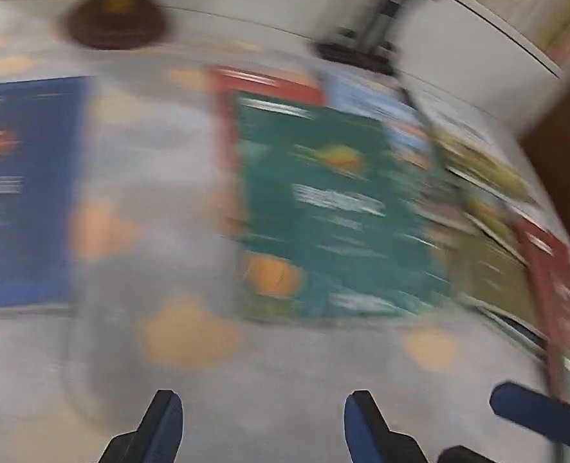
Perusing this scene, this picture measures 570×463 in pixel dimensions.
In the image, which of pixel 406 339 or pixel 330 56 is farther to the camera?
pixel 330 56

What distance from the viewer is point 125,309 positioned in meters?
0.210

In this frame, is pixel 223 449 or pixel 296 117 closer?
pixel 223 449

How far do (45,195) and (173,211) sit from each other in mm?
90

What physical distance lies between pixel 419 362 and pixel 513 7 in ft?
2.212

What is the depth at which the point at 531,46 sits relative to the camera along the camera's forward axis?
1.912 ft

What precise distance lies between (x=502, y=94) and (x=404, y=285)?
60.5 centimetres

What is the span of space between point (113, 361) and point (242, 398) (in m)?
0.076

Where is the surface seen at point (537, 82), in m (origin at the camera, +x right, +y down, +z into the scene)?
(0.511, -0.325, 0.647)

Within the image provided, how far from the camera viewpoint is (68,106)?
0.929 feet

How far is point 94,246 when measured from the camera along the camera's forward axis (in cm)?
22.5

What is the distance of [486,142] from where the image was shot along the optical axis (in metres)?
0.538

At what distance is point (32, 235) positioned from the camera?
20.9 cm

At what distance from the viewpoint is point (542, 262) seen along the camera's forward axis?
0.393 meters

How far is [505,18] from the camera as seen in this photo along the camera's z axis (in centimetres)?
57.6

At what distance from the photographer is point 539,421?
131 mm

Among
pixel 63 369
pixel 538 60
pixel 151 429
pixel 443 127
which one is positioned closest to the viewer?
pixel 151 429

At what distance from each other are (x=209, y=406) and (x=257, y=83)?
31.8cm

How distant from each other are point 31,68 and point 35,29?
10.4 centimetres

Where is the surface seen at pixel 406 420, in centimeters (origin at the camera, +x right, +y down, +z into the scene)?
(8.6, 12.6, 23.9)

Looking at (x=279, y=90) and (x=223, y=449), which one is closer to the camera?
(x=223, y=449)

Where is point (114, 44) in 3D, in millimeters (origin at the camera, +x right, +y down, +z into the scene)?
(-177, -211, 366)

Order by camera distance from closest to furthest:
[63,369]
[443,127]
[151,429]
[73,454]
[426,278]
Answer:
[151,429]
[73,454]
[63,369]
[426,278]
[443,127]
